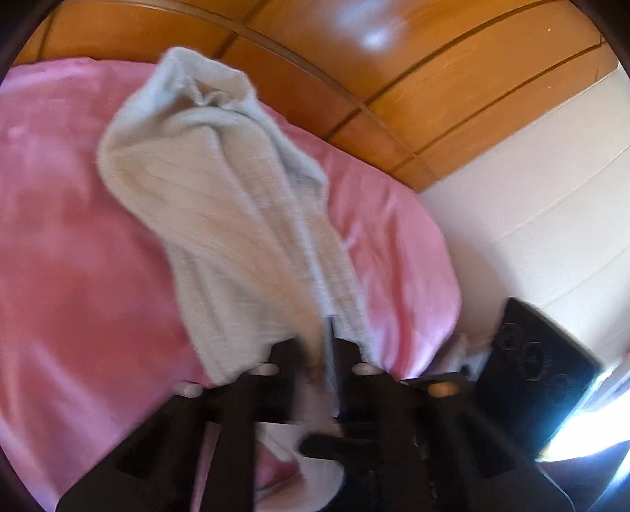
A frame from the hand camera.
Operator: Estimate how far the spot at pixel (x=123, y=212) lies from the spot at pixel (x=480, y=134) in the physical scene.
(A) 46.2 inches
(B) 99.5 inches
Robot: A
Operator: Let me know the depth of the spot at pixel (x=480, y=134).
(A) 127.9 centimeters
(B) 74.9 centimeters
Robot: B
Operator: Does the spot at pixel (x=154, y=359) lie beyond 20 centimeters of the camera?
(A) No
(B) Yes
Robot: A
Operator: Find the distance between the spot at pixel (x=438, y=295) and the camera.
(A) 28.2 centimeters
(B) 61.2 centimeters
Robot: B
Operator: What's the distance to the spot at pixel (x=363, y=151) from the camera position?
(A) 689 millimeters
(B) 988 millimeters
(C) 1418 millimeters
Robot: A
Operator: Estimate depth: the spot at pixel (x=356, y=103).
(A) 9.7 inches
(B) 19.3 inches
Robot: B
